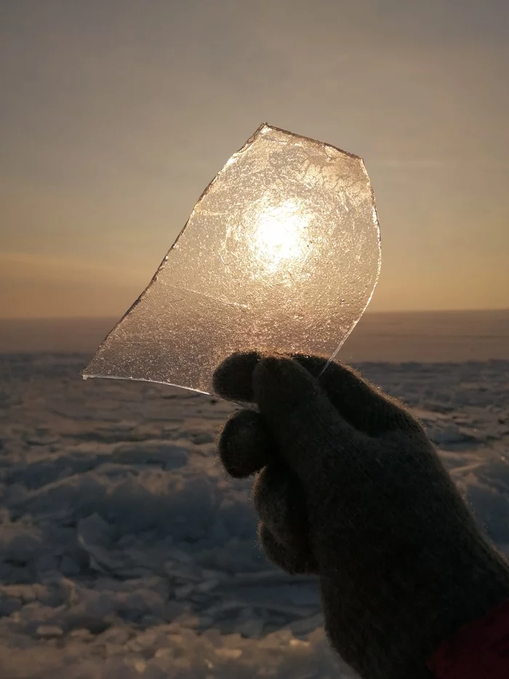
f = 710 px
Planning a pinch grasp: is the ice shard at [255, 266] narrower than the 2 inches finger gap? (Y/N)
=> N
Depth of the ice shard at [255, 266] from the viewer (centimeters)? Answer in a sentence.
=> Along the camera's viewing axis, the ice shard at [255, 266] is 30.7 centimeters out.
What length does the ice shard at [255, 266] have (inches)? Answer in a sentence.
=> Based on the photo, the length of the ice shard at [255, 266] is estimated at 5.9 inches.
